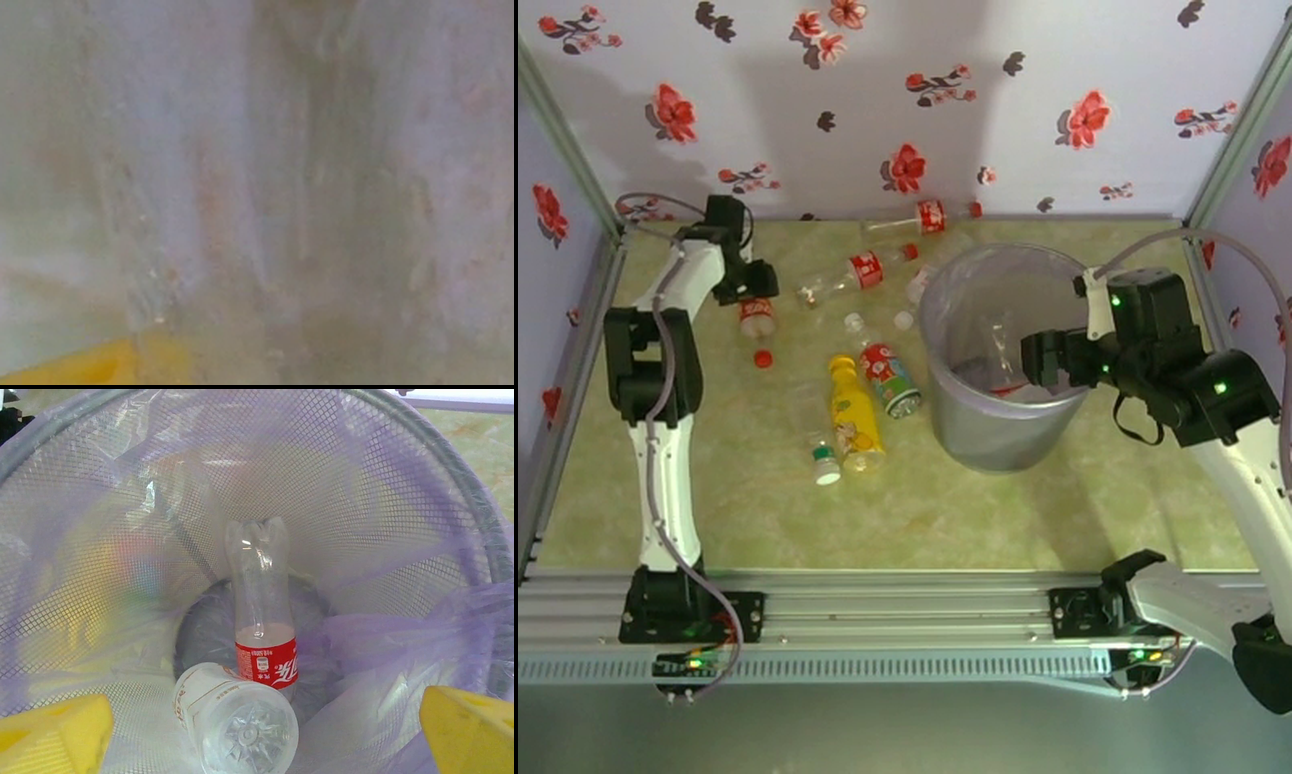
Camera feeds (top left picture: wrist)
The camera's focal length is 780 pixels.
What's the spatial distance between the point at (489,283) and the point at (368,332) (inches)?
0.8in

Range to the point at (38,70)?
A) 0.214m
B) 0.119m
B

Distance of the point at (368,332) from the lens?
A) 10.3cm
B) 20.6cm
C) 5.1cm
A

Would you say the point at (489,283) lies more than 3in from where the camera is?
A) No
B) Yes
B

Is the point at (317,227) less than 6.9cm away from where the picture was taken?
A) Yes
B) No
B

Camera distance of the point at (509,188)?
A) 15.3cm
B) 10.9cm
B

